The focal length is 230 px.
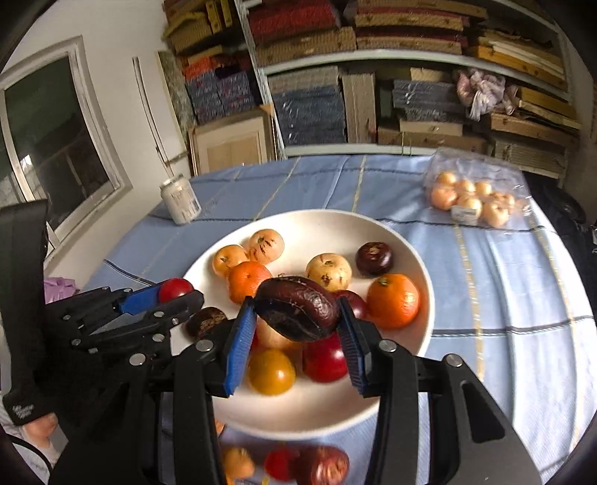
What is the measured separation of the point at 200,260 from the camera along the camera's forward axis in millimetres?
266

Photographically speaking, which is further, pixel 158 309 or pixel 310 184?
pixel 310 184

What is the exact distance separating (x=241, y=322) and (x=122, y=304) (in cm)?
11.9

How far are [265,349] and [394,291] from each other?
111 mm

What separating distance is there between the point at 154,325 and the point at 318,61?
1254mm

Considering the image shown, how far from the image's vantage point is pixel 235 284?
21.1 centimetres

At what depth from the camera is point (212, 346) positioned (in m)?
0.08

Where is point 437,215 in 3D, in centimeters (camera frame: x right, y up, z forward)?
(20.8, 4.5, 28.9)

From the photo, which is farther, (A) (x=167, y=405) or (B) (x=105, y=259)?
(B) (x=105, y=259)

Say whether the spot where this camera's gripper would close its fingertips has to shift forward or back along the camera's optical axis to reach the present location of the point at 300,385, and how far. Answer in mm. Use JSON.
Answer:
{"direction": "forward", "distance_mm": 31}

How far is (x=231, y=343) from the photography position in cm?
8.0

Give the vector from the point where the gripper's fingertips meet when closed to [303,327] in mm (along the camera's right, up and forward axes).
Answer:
(3, -4, -22)

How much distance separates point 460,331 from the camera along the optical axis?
163 millimetres

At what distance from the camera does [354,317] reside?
0.323 feet

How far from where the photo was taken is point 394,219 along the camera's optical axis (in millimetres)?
301

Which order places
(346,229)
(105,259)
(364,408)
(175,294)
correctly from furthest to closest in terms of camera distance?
(105,259), (346,229), (175,294), (364,408)

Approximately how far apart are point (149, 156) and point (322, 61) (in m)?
1.16

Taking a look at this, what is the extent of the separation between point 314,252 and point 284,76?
119.6cm

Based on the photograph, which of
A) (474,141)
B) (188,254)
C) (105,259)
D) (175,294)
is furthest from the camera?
(474,141)

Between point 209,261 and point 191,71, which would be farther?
point 191,71

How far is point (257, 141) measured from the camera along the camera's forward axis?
1197mm

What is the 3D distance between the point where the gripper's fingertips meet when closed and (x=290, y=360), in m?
0.06

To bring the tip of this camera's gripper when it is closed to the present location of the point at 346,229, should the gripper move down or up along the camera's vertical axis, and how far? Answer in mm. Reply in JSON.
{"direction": "up", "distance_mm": 56}

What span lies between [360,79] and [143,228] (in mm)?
1157

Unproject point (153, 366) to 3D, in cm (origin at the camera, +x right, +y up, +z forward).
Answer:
(-5.4, -4.6, 6.6)

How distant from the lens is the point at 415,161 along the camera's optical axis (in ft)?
1.35

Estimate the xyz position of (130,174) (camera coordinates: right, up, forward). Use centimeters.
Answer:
(-99.6, 43.3, 107.5)
